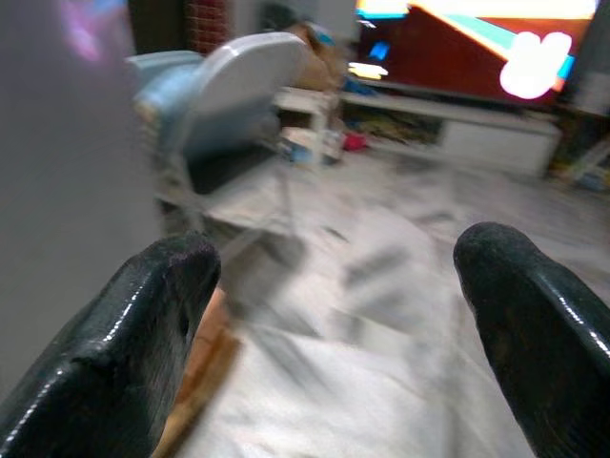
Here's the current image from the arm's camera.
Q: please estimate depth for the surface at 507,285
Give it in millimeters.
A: ~78 mm
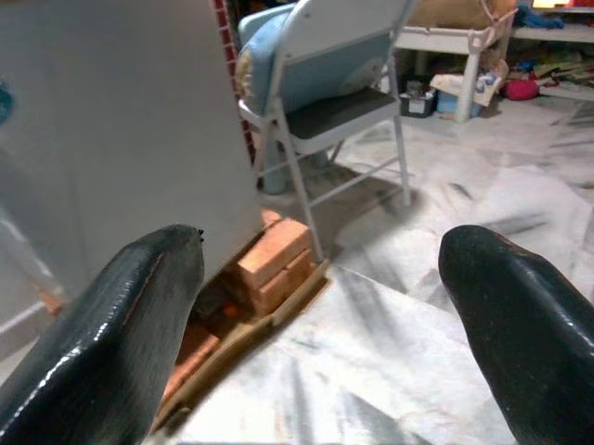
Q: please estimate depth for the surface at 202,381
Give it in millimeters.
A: ~861 mm
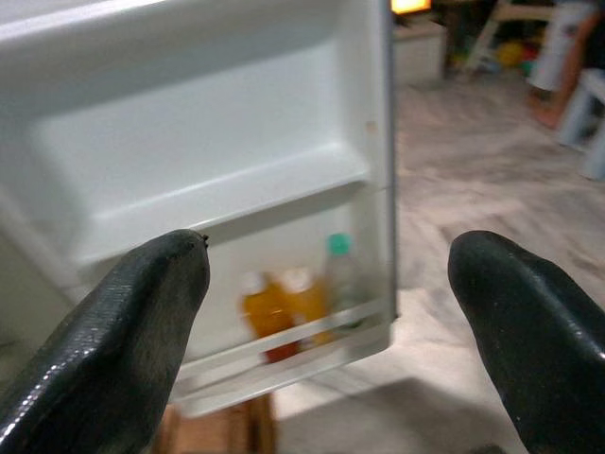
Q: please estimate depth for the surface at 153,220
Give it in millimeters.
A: ~399 mm
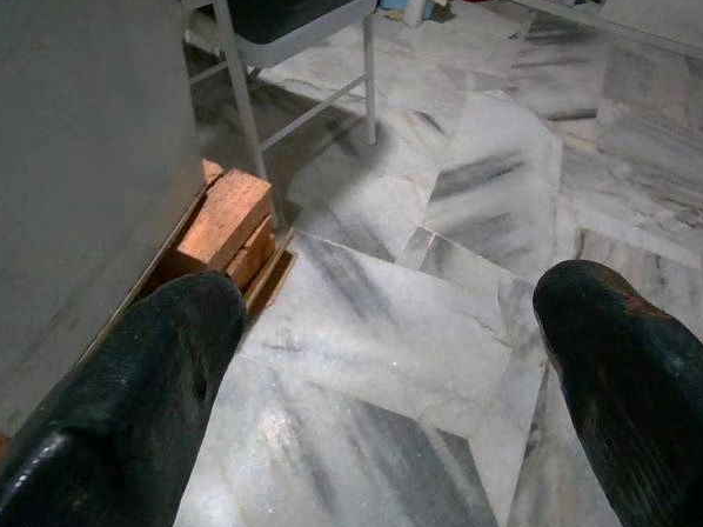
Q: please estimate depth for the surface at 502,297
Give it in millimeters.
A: ~999 mm
